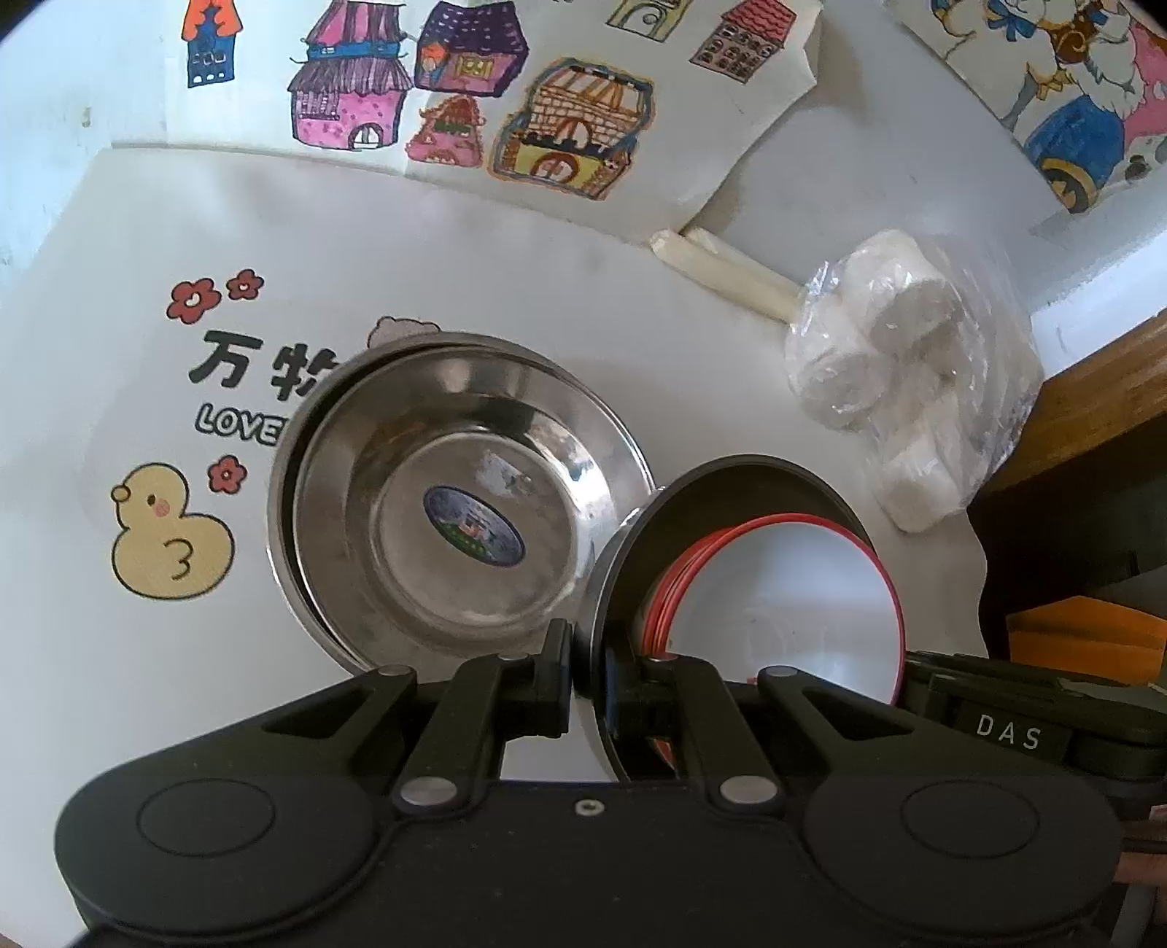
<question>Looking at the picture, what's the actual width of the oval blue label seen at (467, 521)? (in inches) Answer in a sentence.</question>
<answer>Side to side, the width of the oval blue label seen at (467, 521) is about 1.0 in.</answer>
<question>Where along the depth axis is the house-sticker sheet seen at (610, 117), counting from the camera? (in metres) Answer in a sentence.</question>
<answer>Along the camera's viewing axis, the house-sticker sheet seen at (610, 117) is 0.272 m out.</answer>
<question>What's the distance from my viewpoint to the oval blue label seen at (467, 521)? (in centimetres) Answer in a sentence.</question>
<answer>Along the camera's viewing axis, the oval blue label seen at (467, 521) is 24.4 cm out.</answer>
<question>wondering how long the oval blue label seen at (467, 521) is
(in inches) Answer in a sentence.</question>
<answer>End to end, the oval blue label seen at (467, 521) spans about 2.1 in.</answer>
